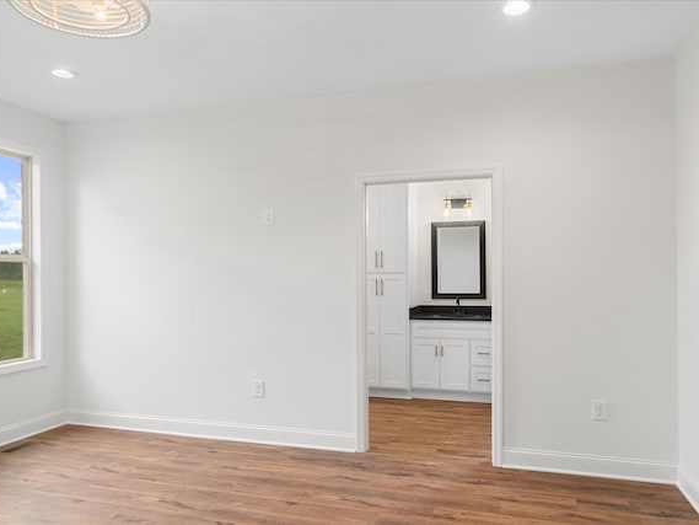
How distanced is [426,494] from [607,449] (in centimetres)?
123

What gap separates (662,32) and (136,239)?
3.92 metres

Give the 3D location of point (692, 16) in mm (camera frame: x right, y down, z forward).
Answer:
(1752, -1257, 2736)

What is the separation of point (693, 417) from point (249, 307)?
2.95 m

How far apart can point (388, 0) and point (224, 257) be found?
7.63 ft

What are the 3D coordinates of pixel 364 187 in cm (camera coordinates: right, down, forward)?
(11, -55, 386)

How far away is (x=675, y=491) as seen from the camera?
315 cm

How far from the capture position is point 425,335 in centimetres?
537

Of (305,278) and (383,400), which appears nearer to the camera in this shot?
(305,278)

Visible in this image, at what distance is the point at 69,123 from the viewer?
4.53 m

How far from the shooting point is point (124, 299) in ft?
14.4

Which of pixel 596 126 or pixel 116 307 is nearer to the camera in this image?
pixel 596 126

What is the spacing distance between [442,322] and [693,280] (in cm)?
258

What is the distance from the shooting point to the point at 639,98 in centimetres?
334

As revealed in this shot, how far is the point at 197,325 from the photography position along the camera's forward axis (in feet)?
13.7

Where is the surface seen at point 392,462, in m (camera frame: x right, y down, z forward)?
(0.29, 1.37, 3.60)

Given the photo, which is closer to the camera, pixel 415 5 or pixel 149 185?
pixel 415 5

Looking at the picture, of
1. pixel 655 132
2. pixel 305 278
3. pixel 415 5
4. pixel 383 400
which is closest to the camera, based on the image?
pixel 415 5

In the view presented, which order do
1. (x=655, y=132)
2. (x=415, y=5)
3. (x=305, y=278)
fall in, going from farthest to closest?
(x=305, y=278)
(x=655, y=132)
(x=415, y=5)

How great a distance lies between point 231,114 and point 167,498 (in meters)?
2.77

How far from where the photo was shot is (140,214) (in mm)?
4344

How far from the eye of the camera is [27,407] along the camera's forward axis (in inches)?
163

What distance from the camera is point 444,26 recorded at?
284cm
